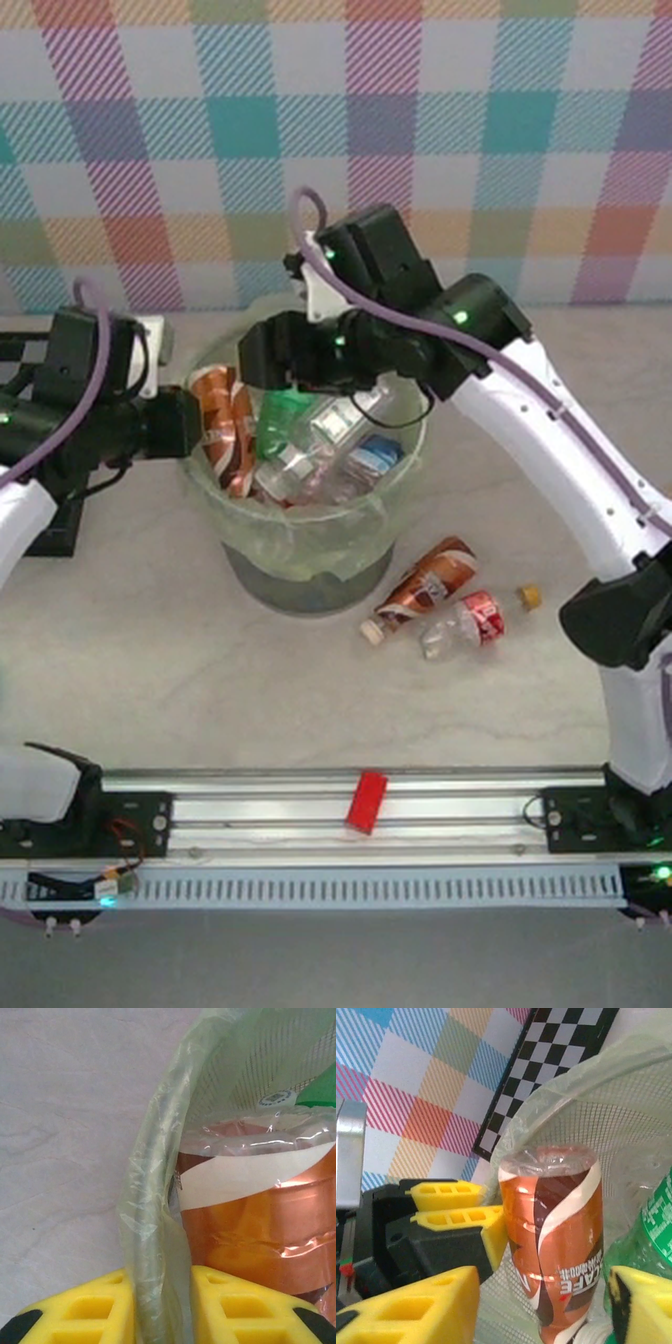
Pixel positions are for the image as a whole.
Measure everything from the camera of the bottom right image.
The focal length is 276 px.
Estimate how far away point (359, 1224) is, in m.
0.141
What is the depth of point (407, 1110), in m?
0.550
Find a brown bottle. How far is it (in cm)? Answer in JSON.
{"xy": [552, 1239], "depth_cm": 14.0}
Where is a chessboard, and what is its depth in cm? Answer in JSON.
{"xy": [549, 1071], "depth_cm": 50.8}
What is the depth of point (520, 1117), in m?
0.168
